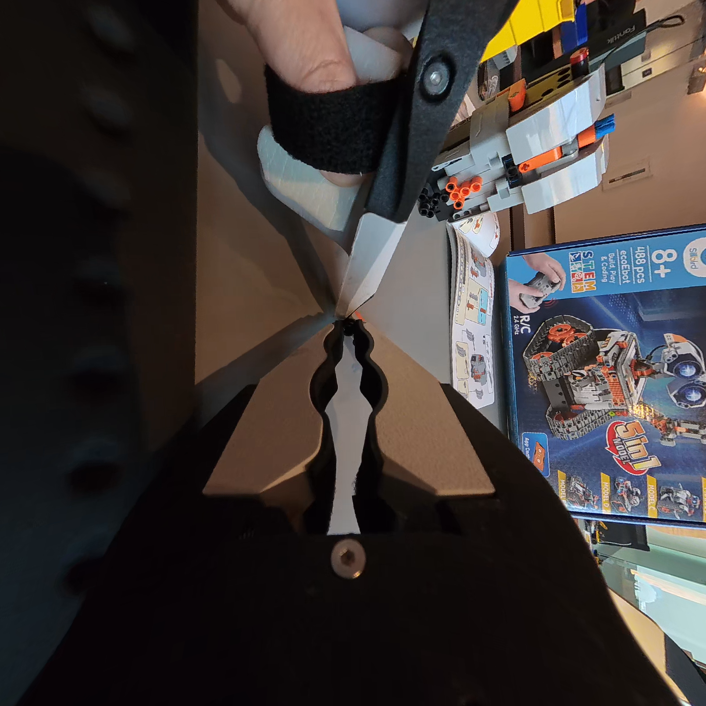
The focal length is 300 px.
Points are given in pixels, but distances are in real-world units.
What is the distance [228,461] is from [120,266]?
2.22 inches

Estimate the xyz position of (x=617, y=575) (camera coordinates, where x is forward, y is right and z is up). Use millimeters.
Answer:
(3230, 2885, -2424)

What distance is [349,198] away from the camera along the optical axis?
0.106m

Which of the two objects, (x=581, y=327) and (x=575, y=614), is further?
(x=581, y=327)

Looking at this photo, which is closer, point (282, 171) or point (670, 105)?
point (282, 171)

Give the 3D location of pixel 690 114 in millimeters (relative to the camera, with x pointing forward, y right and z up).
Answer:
(4851, 5525, 3911)

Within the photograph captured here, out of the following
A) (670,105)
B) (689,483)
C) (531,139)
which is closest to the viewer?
(531,139)

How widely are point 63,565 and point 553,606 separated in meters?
0.095

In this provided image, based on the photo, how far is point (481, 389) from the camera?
1.090ft

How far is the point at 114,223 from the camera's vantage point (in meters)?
0.075

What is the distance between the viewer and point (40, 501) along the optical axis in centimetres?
6.2

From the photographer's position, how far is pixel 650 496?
32.6 cm

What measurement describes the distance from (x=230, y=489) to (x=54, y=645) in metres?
0.047

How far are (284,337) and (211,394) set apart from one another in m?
0.041

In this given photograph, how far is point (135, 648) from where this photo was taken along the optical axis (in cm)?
4.1

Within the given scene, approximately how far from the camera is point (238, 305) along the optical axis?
4.74 inches

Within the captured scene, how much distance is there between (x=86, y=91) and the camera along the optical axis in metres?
0.072

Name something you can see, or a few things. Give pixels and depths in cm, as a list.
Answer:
- half-built grey-and-orange brick model (535,153): 18.6 cm
- glossy blue toy box (611,374): 33.7 cm
